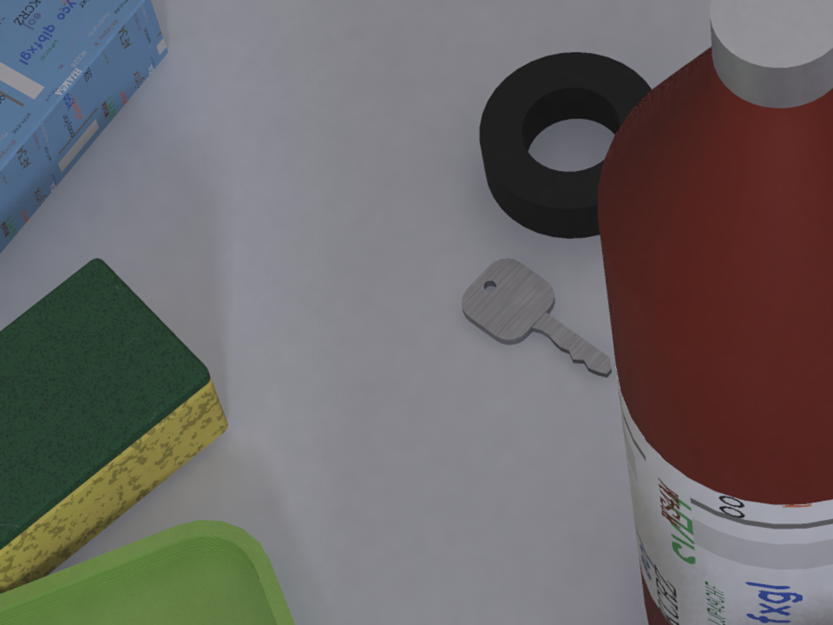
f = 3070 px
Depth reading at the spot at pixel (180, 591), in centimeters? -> 94.8 cm
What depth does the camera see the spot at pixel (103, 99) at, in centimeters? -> 102.6 cm
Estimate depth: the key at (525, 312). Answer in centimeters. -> 98.1 cm
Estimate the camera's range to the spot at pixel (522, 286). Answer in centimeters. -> 98.6 cm
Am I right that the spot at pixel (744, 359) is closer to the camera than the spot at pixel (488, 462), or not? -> yes
